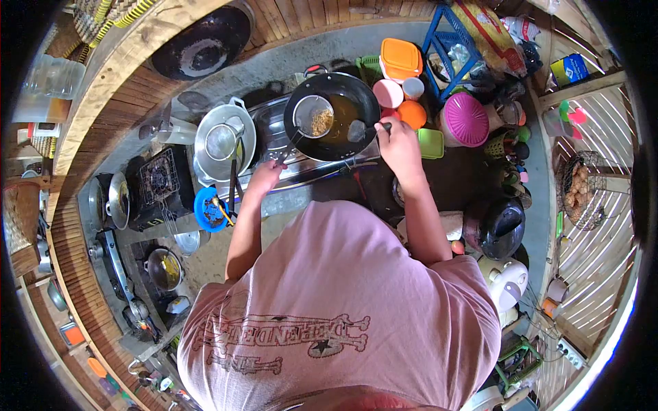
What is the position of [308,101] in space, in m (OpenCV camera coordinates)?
(-0.064, -0.334, 0.676)

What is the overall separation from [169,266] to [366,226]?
2.183m

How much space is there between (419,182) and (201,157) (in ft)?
2.591

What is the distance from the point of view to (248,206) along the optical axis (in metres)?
0.494

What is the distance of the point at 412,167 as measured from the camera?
0.396 meters

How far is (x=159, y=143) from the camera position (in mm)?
863

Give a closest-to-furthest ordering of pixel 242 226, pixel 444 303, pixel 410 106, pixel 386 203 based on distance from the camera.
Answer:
1. pixel 444 303
2. pixel 242 226
3. pixel 410 106
4. pixel 386 203

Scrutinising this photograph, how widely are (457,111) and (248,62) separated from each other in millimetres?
811

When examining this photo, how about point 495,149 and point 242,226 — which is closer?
point 242,226

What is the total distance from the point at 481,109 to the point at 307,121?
0.682 m

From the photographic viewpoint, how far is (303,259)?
30.9cm

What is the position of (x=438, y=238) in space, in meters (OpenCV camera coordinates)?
(0.251, 0.093, 0.421)

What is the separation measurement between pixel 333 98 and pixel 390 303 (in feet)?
2.262

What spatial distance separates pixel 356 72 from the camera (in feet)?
2.717

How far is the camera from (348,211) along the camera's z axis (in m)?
0.442

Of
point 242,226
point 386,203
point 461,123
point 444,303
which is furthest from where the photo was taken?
point 386,203

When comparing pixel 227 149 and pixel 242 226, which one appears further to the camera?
pixel 227 149

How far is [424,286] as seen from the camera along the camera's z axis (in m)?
0.254

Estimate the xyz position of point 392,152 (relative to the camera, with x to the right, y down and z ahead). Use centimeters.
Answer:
(13.3, -9.1, 40.6)

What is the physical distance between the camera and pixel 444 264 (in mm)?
372

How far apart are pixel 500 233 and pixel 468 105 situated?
50.2 centimetres

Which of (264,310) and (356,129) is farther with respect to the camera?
(356,129)

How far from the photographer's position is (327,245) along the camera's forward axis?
338 millimetres
